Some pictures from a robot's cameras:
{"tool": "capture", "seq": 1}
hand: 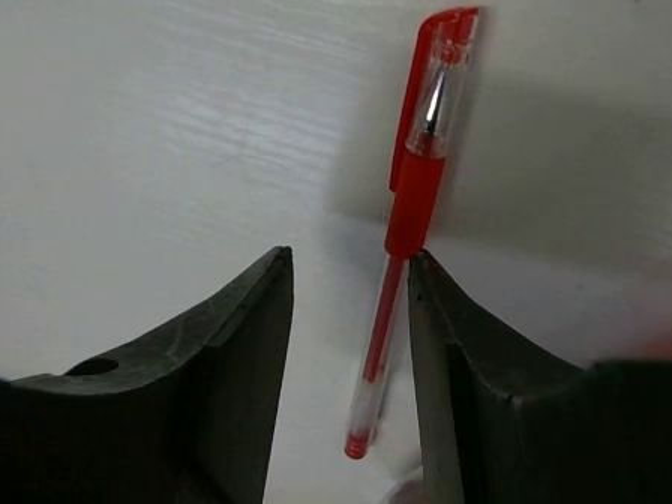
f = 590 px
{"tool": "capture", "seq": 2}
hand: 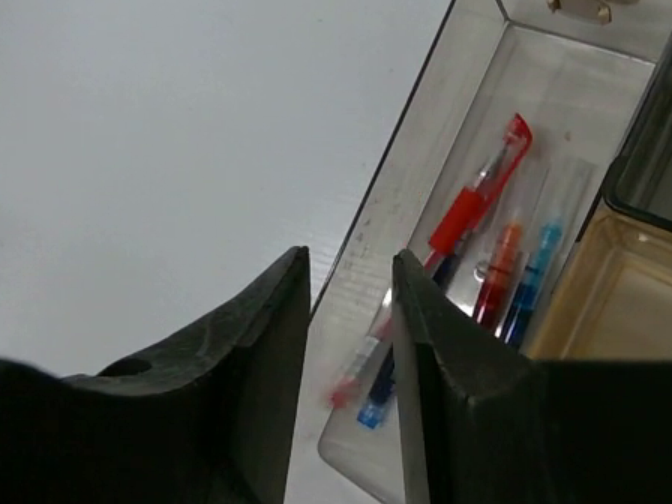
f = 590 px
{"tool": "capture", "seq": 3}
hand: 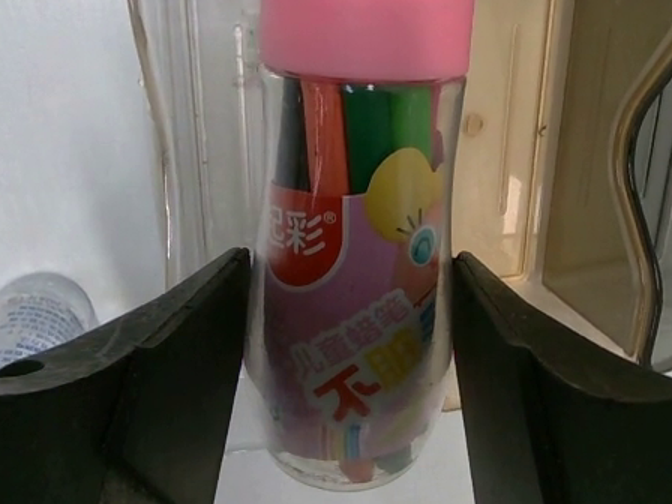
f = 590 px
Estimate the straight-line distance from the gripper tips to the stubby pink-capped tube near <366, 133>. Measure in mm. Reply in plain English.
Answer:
Close to 52 millimetres.
